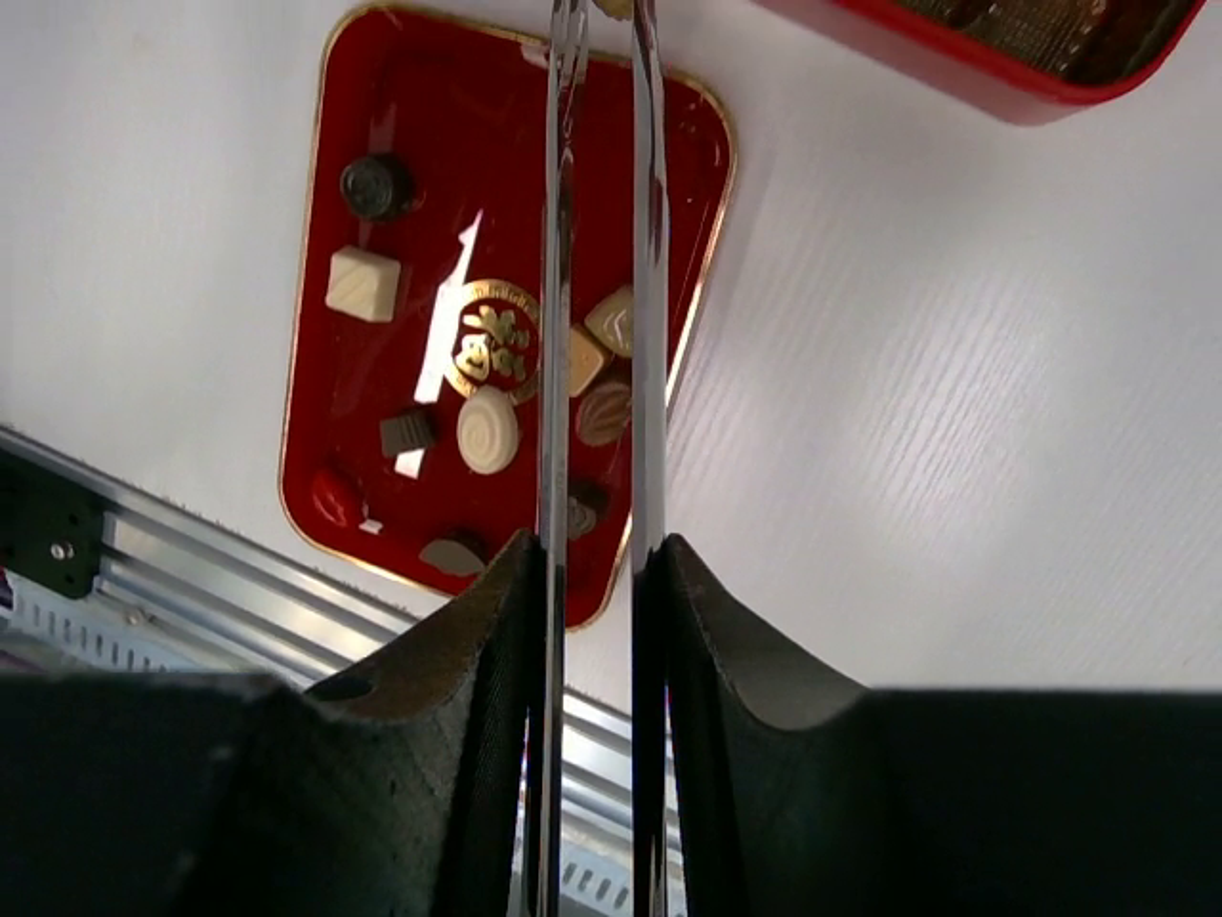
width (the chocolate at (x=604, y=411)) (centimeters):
2
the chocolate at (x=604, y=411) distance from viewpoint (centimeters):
31
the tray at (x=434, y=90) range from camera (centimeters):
30
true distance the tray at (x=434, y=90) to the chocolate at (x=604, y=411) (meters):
0.14
